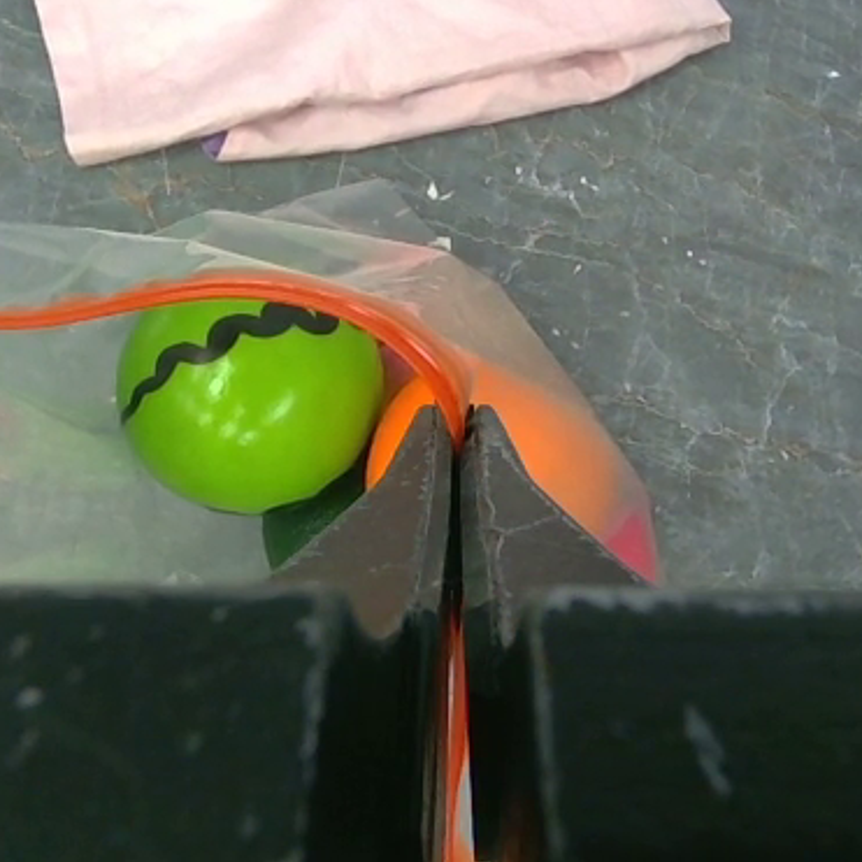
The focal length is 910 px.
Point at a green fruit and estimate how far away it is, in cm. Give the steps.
Location: (249, 398)
Endpoints: (119, 406), (379, 406)
Size in the image = 379 - 119 = 260 px
True size ~ 7.9 cm
Depth = focal length * true size / size in the image = 910 * 7.9 / 260 = 27.6 cm
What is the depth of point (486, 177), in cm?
42.0
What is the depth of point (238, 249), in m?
0.39
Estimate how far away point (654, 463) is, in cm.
40.2
